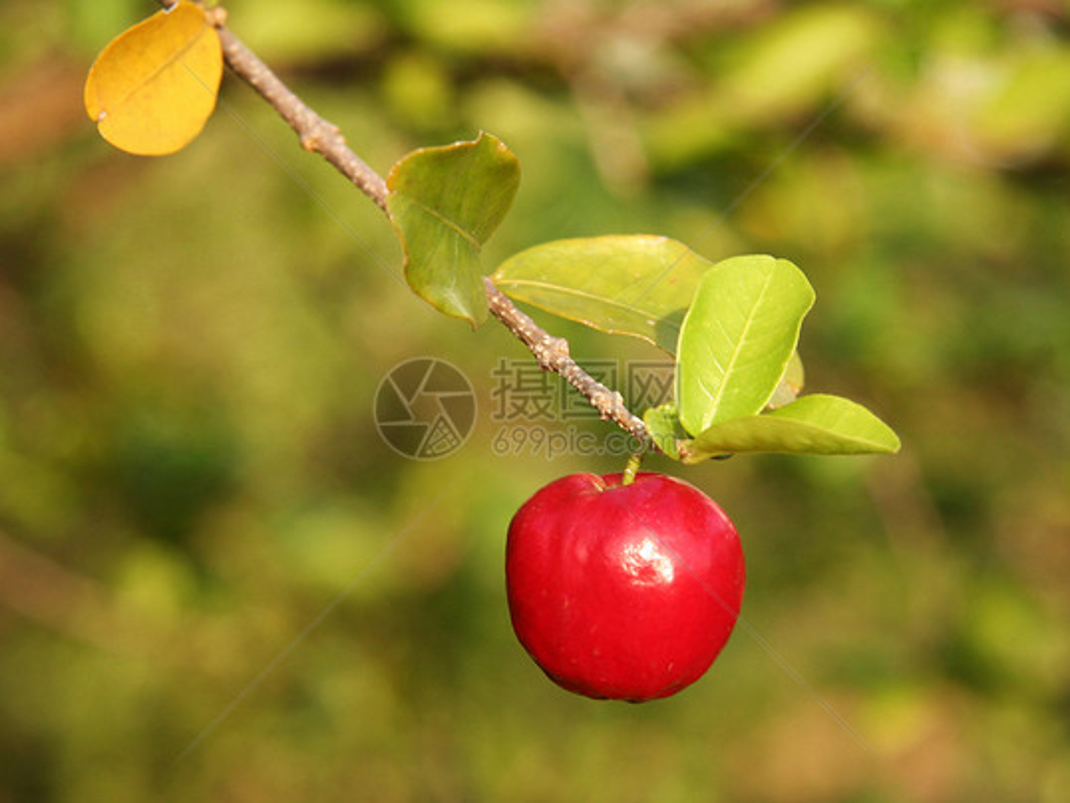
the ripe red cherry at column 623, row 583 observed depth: 6 inches
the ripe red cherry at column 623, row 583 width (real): 1 inch
